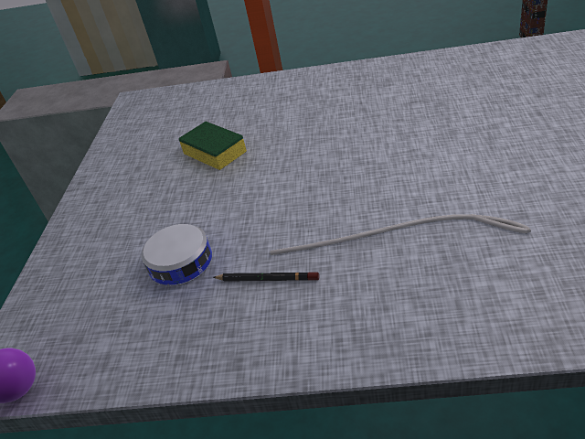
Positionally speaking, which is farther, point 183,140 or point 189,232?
point 183,140

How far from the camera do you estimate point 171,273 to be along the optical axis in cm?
69.3

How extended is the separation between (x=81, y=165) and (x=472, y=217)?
25.70 inches

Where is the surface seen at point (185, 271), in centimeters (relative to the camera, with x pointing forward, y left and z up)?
(69.5, 13.2, -6.4)

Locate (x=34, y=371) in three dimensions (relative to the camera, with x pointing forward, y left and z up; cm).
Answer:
(61.4, 27.7, -16.4)

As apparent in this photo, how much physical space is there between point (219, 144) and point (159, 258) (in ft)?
0.84

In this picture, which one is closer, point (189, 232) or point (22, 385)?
point (22, 385)

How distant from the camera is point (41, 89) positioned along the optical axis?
7.293 feet

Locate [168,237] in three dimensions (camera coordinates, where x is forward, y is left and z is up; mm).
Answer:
(730, 160, -23)

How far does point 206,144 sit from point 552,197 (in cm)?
51.7

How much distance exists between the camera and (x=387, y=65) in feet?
3.52

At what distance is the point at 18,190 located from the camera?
8.848 ft

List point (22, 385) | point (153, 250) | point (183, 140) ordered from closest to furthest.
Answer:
1. point (22, 385)
2. point (153, 250)
3. point (183, 140)

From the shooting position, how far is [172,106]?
3.567ft

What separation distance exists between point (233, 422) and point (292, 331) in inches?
41.69

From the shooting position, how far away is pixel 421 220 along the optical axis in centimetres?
71.5

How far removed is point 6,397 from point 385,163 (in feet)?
1.85

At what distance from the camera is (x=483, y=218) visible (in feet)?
2.29

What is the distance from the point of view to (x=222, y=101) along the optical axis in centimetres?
106.8

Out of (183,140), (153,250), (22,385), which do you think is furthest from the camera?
(183,140)

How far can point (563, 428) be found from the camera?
4.561ft

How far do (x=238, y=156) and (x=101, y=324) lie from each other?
1.148ft
